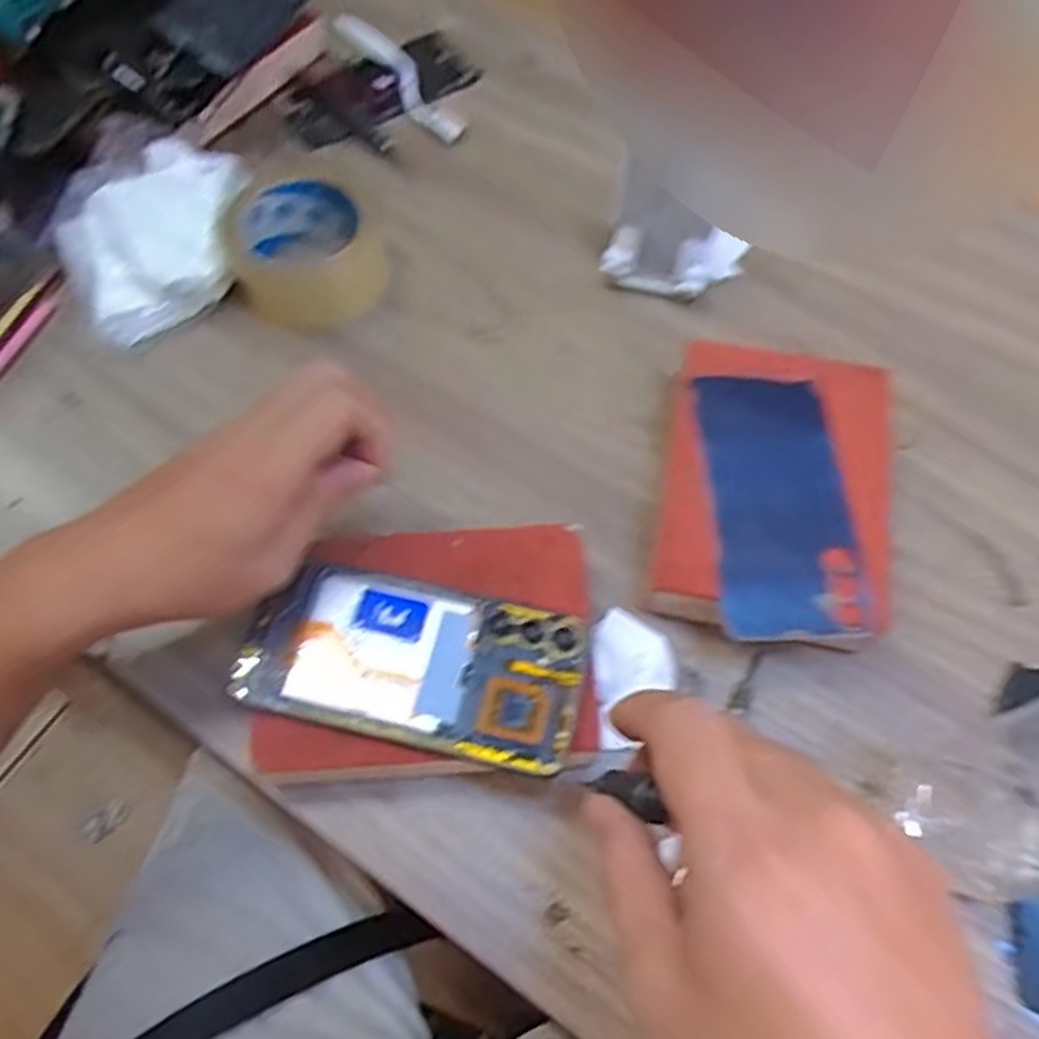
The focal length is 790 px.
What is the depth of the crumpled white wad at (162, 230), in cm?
52.8
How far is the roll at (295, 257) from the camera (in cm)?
52.9
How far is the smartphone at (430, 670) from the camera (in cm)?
37.1
